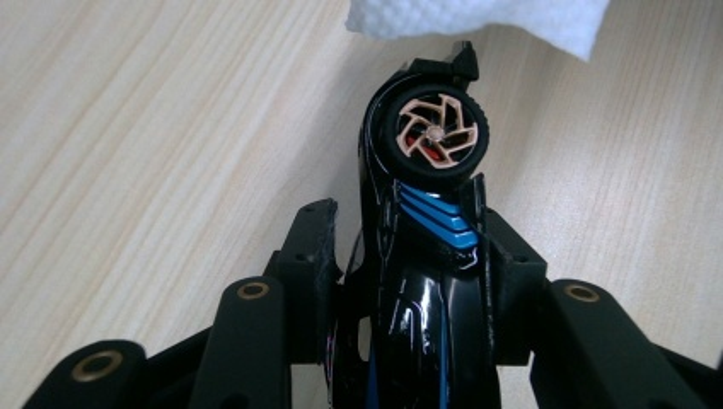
Operator: The toy car at (422, 247) — depth?
A: 11 cm
B: 7 cm
Robot: B
Operator: Between the toy car at (422, 247) and pixel (693, 207), how far is it?
A: 12 cm
B: 19 cm
Robot: A
Operator: How far is pixel (208, 172) from me, looking through this camera?
A: 7 cm
B: 15 cm
Robot: B
Operator: Say the depth of pixel (693, 207).
A: 23 cm
B: 13 cm
Robot: B
Operator: what depth is pixel (422, 19) at
A: 4 cm
B: 8 cm
C: 18 cm
Robot: B
